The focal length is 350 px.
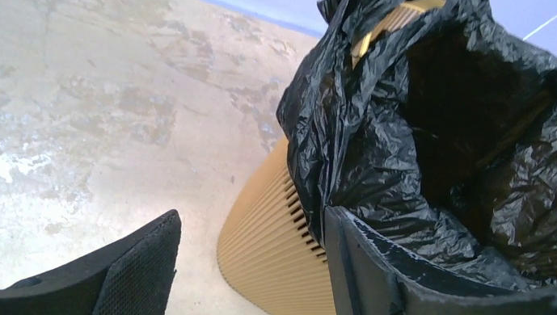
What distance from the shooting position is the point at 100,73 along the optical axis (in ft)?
1.468

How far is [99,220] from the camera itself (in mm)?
370

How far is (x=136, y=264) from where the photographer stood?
0.095m

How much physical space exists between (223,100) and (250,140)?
74 mm

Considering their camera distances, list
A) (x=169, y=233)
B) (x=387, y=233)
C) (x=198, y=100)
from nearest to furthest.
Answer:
1. (x=169, y=233)
2. (x=387, y=233)
3. (x=198, y=100)

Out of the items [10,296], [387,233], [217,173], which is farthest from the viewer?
[217,173]

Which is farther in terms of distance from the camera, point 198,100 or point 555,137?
point 198,100

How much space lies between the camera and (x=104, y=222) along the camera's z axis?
0.372 meters

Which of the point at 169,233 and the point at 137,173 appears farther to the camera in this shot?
the point at 137,173

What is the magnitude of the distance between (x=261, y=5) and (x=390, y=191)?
0.595 metres

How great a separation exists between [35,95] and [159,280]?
0.387 m

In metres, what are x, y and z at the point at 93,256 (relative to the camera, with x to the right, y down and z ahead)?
(-0.050, 0.027, 0.093)

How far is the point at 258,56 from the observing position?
0.596 m

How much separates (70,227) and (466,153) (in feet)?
1.297

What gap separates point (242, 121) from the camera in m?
0.517

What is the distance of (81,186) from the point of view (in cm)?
37.7

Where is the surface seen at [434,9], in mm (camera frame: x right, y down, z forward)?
(87, -83, 193)

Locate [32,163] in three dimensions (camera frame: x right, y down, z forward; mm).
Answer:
(-262, 6, 365)

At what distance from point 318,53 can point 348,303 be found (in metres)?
0.117

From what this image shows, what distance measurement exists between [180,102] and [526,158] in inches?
15.80

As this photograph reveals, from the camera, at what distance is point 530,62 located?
0.236 meters

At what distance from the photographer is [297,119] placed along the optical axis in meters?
0.160

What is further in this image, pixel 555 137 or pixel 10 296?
pixel 555 137
